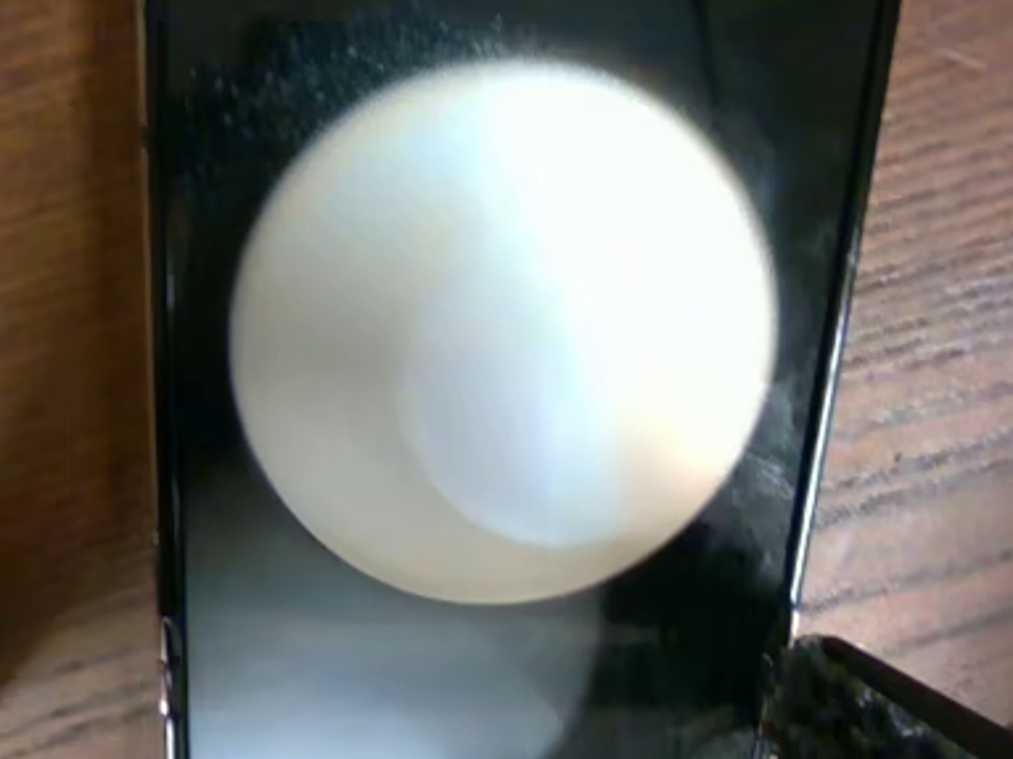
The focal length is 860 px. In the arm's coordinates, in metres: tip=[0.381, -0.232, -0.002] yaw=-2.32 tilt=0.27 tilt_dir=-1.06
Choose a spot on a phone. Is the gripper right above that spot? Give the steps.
Phone: at (390, 718)
Going straight down, the gripper lands at: (387, 671)
Offset right in the picture ≈ 0.000 m
Offset up in the picture ≈ -0.006 m
Picture right, in the arm's axes = (cos(yaw), sin(yaw)) = (cos(-2.32), sin(-2.32)) = (-0.681, -0.732)
Picture up, in the arm's axes = (-sin(yaw), cos(yaw)) = (0.732, -0.681)
Move = offset right × picture right + offset up × picture up = 0.000 × (-0.681, -0.732) + (-0.006) × (0.732, -0.681) = (-0.004, 0.004) m
Goal = tip + move = (0.381, -0.232) + (-0.004, 0.004) = (0.377, -0.228) m
Distance to move = √((-0.004)² + 0.004²) = 0.006 m
Lined up (within 0.02 m)? 0.006 < 0.02, so yes
